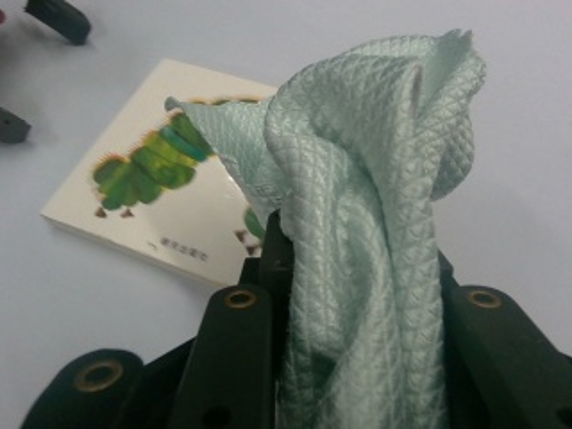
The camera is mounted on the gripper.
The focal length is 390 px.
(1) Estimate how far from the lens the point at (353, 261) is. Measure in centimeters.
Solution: Looks like 7.5 cm.
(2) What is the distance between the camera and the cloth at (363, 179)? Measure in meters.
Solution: The depth is 0.082 m.
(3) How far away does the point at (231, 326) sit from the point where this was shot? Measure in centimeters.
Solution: About 6.4 cm.
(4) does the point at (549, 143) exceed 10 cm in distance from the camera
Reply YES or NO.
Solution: YES
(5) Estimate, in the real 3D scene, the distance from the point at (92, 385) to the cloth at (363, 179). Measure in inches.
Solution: Around 2.4 in.
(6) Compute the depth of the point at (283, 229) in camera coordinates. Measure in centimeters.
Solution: It's about 8.9 cm away.
